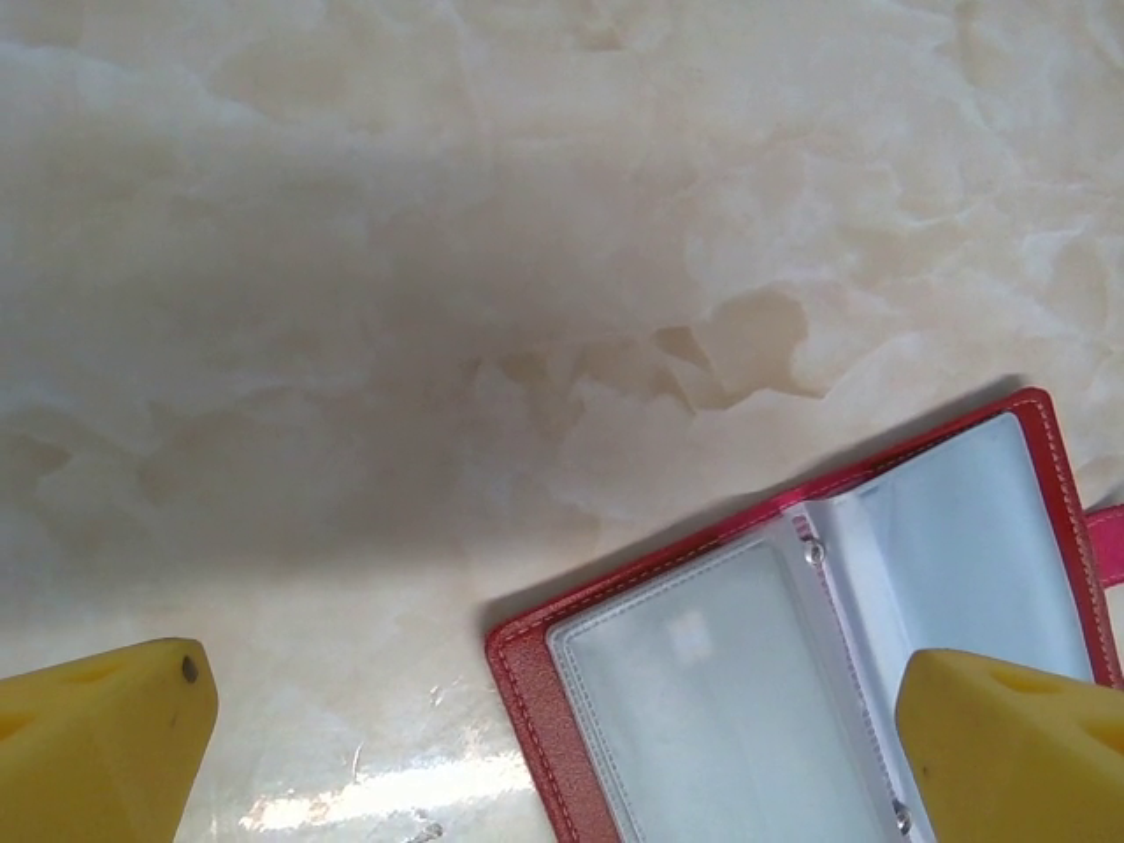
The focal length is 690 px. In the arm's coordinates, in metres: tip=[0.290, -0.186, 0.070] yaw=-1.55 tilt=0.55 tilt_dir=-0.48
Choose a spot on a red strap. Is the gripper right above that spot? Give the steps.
Red strap: pixel (1107, 522)
Spot straight below the gripper: (480, 591)
Error right in the image ≈ 0.173 m
Error up in the image ≈ 0.010 m
Image right, in the arm's axes = (cos(yaw), sin(yaw)) = (cos(-1.55), sin(-1.55)) = (0.021, -1.000)
Image up, in the arm's axes = (-sin(yaw), cos(yaw)) = (1.000, 0.021)
Move = error right × image right + error up × image up = 0.173 × (0.021, -1.000) + 0.010 × (1.000, 0.021) = (0.014, -0.173) m
Goal = tip + move = (0.290, -0.186) + (0.014, -0.173) = (0.304, -0.359) m
Distance to move = √(0.014² + (-0.173)²) = 0.174 m
Lined up (within 0.02 m)? 0.174 ≥ 0.02, so no
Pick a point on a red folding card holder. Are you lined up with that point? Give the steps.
Red folding card holder: pixel (650, 685)
Spot straight below the gripper: (480, 591)
Error right in the image ≈ 0.039 m
Error up in the image ≈ -0.023 m
Image right, in the arm's axes = (cos(yaw), sin(yaw)) = (cos(-1.55), sin(-1.55)) = (0.021, -1.000)
Image up, in the arm's axes = (-sin(yaw), cos(yaw)) = (1.000, 0.021)
Move = error right × image right + error up × image up = 0.039 × (0.021, -1.000) + (-0.023) × (1.000, 0.021) = (-0.022, -0.039) m
Goal = tip + move = (0.290, -0.186) + (-0.022, -0.039) = (0.268, -0.225) m
Distance to move = √((-0.022)² + (-0.039)²) = 0.045 m
Lined up (within 0.02 m)? 0.045 ≥ 0.02, so no
